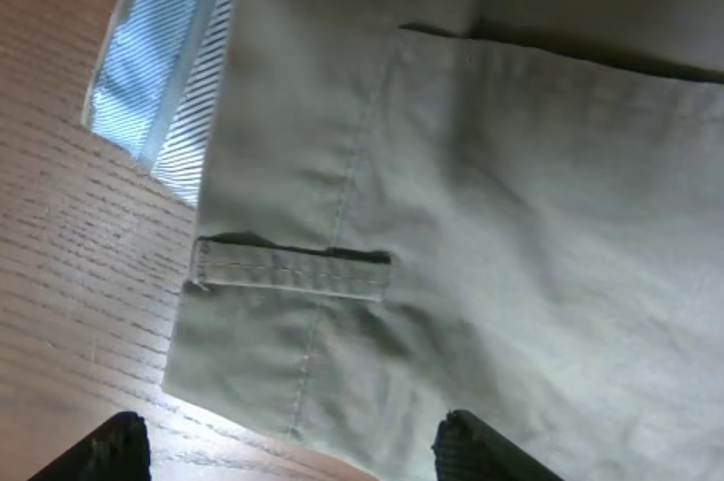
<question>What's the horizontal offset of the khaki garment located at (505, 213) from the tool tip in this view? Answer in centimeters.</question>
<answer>right by 6.9 cm</answer>
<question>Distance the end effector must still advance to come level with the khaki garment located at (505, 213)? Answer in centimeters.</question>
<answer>8.9 cm</answer>
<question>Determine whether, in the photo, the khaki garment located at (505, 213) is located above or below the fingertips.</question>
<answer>above</answer>
